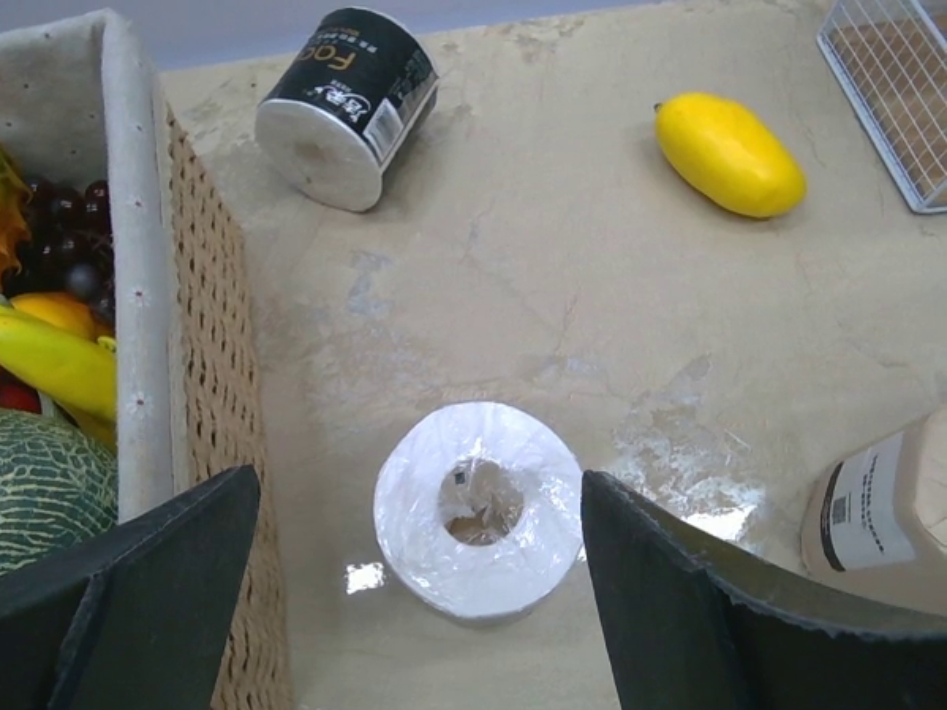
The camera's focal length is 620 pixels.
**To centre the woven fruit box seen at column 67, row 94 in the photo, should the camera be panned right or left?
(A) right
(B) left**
(B)

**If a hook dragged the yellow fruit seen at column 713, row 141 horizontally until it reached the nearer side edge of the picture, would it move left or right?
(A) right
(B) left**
(A)

